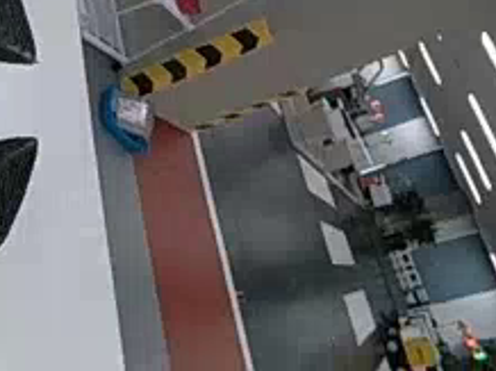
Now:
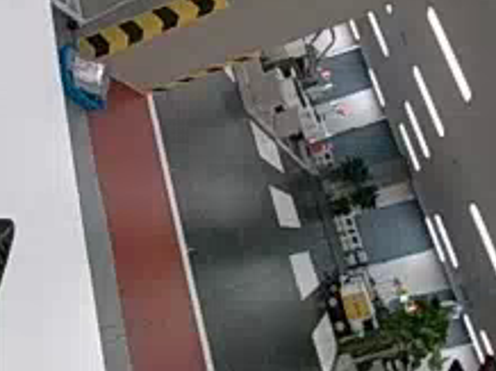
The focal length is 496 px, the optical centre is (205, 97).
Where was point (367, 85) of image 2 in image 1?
[419, 114]
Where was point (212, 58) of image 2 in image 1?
[257, 94]
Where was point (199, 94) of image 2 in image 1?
[244, 129]
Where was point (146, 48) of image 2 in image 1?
[190, 86]
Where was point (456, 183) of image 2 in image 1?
out of view
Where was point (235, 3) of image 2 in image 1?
[278, 38]
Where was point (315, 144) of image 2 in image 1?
[366, 177]
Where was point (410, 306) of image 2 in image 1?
[479, 352]
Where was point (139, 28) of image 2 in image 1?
[183, 66]
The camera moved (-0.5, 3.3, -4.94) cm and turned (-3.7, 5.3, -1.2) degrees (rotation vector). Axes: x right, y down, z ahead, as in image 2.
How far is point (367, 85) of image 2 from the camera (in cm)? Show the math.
Same point in image 1: (419, 114)
Lens distortion: small
With the camera's turn undone = (419, 114) rotated by (3.7, -5.3, 1.2) degrees = (366, 86)
Parallax in x = 366 - 367 = -1 px, too small to triangulate
Estimated depth ≈ 1313.5 cm
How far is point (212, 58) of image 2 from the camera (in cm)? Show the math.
Same point in image 1: (257, 94)
Lens distortion: small
With the camera's turn undone = (257, 94) rotated by (3.7, -5.3, 1.2) degrees = (211, 63)
Parallax in y = 63 - 58 = 5 px, too small to triangulate
Estimated depth ≈ 292.4 cm
